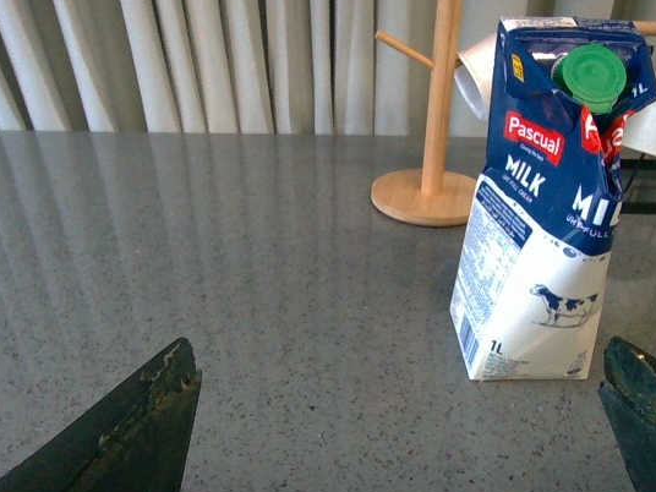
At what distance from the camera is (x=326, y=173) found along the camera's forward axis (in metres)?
0.59

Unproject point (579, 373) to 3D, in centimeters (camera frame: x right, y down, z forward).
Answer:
(15.4, 7.8, 29.1)

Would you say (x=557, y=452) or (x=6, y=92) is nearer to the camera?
(x=557, y=452)

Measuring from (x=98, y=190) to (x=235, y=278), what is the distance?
25.4 centimetres

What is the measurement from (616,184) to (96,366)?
307 millimetres

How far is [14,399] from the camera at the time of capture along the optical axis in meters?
0.29

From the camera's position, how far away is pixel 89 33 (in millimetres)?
667

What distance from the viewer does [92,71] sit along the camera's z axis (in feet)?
2.25

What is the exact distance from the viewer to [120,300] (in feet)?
1.22

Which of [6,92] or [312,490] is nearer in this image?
[312,490]

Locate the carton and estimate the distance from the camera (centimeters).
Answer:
[550, 198], 23.6 centimeters

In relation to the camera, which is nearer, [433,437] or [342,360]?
[433,437]

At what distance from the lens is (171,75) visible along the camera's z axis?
0.69 metres

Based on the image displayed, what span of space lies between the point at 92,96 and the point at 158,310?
0.48m

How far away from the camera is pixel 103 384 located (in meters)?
0.30

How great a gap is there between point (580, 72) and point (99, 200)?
47.7 centimetres

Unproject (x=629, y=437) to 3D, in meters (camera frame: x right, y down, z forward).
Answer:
(0.056, 0.035, 0.088)

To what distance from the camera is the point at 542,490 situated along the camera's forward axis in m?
0.23
